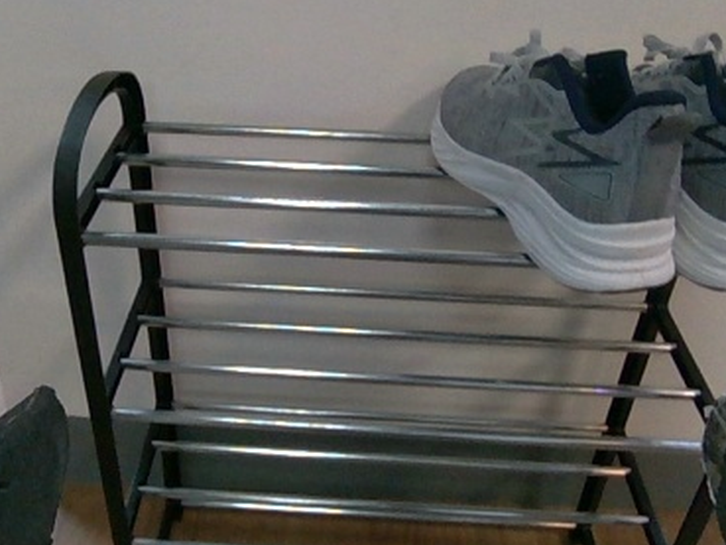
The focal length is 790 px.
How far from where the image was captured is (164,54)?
1.900 feet

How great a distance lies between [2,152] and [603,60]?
48.0 centimetres

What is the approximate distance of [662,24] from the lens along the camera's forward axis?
0.563 m

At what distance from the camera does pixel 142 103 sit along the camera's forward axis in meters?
0.546

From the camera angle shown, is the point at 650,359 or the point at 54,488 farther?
the point at 650,359

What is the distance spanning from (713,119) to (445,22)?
0.727 ft

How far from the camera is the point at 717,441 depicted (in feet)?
0.323

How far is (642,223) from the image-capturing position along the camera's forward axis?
415 mm

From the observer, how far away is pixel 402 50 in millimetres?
571

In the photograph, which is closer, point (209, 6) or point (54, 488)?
point (54, 488)

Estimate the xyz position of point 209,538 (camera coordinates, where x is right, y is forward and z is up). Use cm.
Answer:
(-16.1, 81.5, -27.7)

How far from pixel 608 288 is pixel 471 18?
23.1 centimetres

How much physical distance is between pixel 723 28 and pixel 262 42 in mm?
328

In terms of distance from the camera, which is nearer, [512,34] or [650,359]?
[512,34]

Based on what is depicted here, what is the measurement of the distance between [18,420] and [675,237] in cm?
39.7

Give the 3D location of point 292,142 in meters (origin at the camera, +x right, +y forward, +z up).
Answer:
(-0.056, 0.608, 0.101)

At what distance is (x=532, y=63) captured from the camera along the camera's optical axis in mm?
459

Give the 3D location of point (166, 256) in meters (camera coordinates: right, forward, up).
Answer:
(-0.175, 0.687, 0.014)

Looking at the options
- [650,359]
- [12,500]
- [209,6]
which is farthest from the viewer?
[650,359]

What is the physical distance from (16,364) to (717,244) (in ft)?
2.329

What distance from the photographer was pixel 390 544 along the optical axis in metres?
0.826

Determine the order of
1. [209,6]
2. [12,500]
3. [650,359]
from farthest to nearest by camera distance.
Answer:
[650,359] > [209,6] > [12,500]

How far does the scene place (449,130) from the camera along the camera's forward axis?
0.481 m
